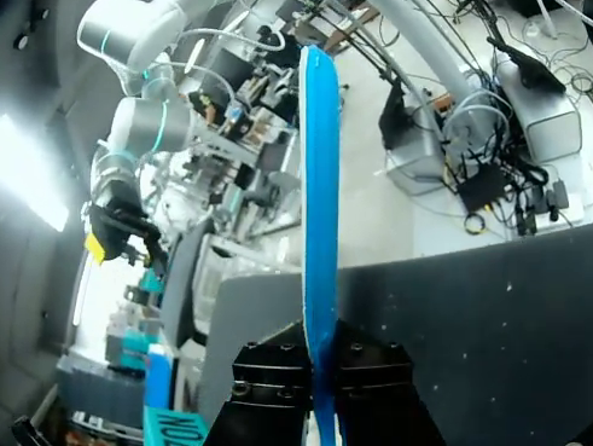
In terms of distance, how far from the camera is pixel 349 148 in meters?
1.817

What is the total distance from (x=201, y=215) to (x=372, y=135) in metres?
3.249

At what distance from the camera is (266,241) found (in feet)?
7.784

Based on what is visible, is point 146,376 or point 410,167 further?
point 146,376

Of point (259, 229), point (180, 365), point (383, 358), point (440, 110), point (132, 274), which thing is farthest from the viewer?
point (132, 274)

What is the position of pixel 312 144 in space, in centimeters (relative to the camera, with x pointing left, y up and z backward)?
(-0.4, 2.2, -7.1)

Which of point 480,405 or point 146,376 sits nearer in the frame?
point 480,405

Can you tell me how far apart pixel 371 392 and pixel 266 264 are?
1.454 metres

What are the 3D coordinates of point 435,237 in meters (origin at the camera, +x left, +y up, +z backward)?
(-0.536, -0.054, -0.886)

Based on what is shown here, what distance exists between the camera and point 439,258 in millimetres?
208

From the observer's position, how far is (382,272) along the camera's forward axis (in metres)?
0.258

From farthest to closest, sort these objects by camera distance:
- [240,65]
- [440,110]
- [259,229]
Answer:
[259,229], [240,65], [440,110]

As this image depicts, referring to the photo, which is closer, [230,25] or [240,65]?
[240,65]

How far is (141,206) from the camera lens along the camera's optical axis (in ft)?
1.165

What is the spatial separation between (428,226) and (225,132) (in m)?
1.943

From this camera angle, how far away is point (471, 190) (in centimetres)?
77.5

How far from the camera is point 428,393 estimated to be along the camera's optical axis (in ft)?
0.514

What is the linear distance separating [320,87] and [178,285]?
1614mm

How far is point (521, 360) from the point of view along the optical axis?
4.22 inches

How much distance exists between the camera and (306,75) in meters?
0.068

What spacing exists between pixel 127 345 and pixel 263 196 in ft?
5.758

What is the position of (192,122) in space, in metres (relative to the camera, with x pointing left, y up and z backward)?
(0.226, 0.214, -0.487)

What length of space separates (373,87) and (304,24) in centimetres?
226.1
